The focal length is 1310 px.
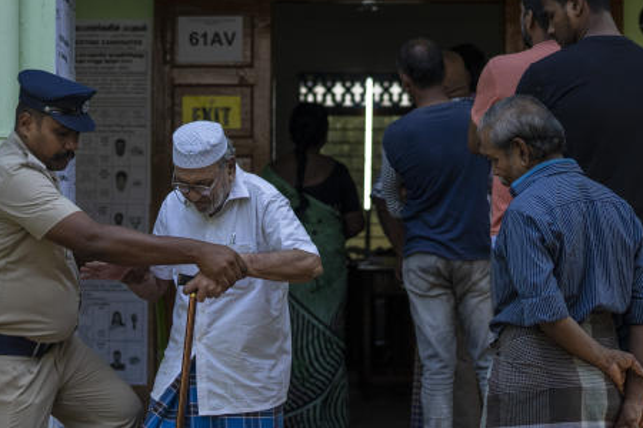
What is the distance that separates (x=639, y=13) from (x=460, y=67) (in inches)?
56.7

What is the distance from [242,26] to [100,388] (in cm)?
284

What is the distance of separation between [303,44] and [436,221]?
699 centimetres

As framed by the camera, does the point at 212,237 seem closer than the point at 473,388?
Yes

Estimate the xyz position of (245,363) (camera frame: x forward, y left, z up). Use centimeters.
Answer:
(445, 26, -51)

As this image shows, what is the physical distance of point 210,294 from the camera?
13.9 feet

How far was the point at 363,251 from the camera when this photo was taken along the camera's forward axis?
10.9 meters

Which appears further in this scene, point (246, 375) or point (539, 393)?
point (246, 375)

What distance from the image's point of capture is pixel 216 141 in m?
4.39

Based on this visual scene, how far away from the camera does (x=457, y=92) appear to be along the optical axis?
6156mm

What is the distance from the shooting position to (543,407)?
12.1 feet

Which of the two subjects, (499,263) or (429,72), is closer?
(499,263)

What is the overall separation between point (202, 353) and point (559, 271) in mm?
1366

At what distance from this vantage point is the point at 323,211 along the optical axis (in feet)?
22.1

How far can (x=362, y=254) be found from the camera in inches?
423

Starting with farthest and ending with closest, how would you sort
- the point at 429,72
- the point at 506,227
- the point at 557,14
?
1. the point at 429,72
2. the point at 557,14
3. the point at 506,227

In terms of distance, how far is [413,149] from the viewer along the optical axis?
5.77 m

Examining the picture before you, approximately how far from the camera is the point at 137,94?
274 inches

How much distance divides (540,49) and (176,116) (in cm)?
273

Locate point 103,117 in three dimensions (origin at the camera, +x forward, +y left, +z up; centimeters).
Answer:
(696, 116, 51)

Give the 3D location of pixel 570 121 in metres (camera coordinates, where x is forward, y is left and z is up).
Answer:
(4.21, -0.79, 0.29)

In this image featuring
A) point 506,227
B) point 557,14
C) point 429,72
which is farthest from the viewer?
point 429,72

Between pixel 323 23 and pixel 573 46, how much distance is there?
326 inches
